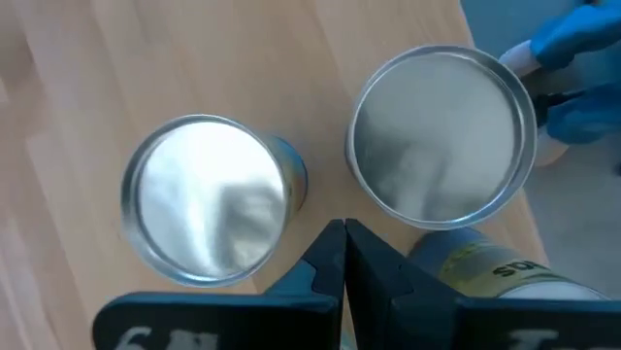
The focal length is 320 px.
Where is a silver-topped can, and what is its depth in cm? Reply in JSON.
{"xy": [216, 180], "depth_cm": 12.5}
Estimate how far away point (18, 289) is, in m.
0.397
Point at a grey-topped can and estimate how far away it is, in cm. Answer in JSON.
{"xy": [442, 129], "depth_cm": 11.7}
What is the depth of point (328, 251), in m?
0.078
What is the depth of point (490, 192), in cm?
11.9
